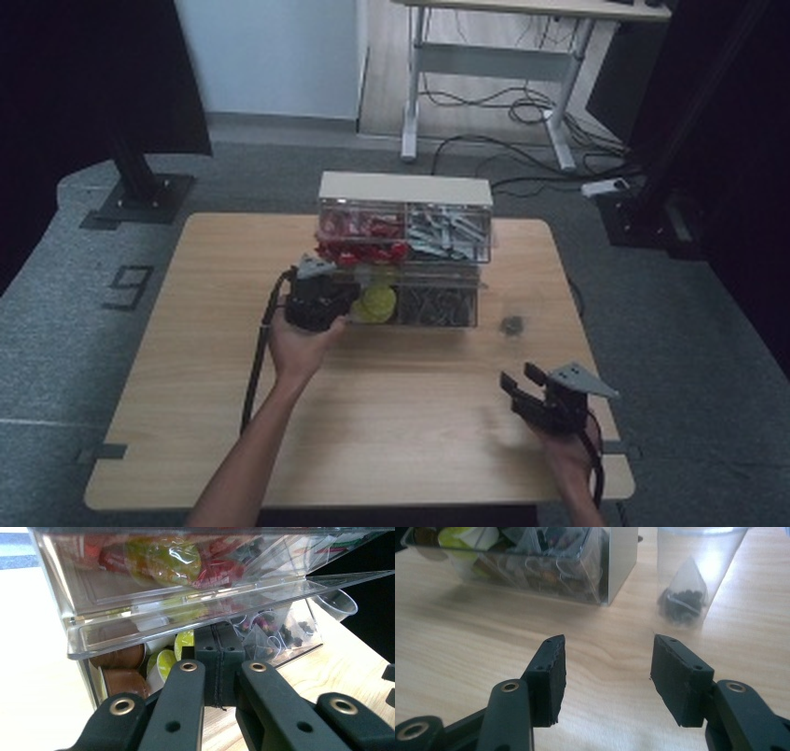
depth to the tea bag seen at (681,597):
187 millimeters
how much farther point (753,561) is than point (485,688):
101 millimeters
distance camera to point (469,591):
307 millimeters
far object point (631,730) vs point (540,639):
Point (540,639)
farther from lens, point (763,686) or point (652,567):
Point (652,567)
